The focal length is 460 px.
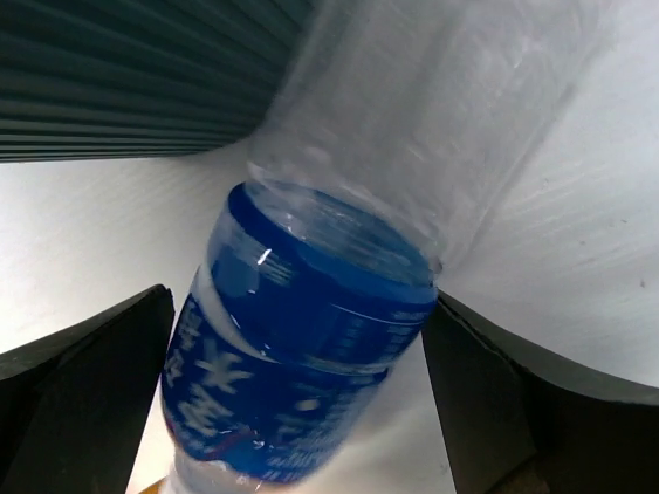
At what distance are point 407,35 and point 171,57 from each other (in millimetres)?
85

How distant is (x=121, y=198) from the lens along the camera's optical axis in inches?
7.24

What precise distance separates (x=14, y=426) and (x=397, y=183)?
0.397 ft

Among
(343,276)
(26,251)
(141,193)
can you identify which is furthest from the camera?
(26,251)

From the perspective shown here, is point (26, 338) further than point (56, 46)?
Yes

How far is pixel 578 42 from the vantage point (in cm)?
13.5

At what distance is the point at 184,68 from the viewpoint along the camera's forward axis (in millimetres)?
98

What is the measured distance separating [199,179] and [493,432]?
13.1 cm

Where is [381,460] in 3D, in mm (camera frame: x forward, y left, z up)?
(167, -19, -78)

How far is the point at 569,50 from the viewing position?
135 millimetres

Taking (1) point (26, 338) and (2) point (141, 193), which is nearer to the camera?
(2) point (141, 193)

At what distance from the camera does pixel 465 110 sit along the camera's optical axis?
14.5 centimetres

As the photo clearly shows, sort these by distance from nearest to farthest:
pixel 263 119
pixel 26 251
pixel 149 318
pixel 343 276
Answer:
pixel 343 276, pixel 149 318, pixel 263 119, pixel 26 251

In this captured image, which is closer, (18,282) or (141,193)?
(141,193)

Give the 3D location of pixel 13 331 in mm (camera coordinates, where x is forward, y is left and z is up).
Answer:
(209, 149, -40)

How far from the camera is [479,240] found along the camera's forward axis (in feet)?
0.49

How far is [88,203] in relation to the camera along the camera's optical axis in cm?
18.9

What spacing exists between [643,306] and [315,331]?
0.10 meters

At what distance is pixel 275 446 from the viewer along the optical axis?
110mm

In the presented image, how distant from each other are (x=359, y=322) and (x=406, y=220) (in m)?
0.06

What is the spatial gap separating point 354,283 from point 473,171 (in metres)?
0.07

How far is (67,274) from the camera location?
0.20 meters

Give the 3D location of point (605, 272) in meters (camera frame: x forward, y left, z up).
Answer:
(0.140, -0.084, -0.008)
